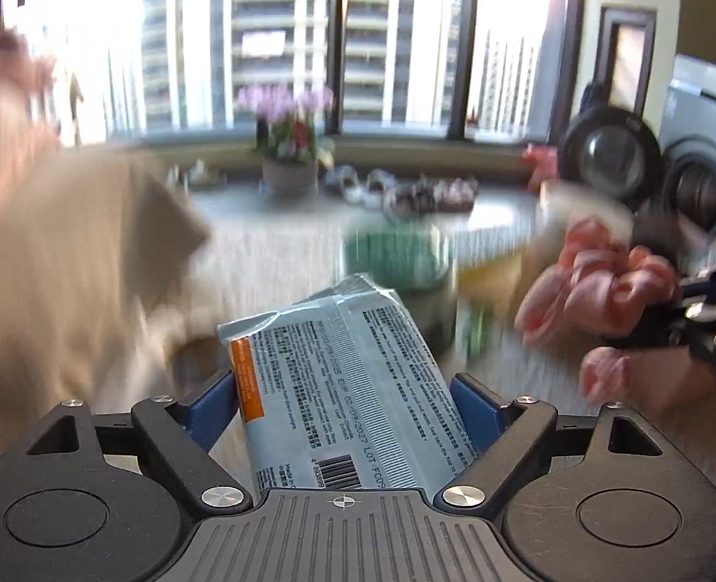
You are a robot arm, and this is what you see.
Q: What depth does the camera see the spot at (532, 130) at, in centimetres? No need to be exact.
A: 230 cm.
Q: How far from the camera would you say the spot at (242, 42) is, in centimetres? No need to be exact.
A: 185 cm.
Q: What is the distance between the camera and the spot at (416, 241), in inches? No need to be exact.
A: 10 in.
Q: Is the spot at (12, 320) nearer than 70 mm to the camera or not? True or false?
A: False.
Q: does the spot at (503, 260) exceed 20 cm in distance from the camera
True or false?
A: True.
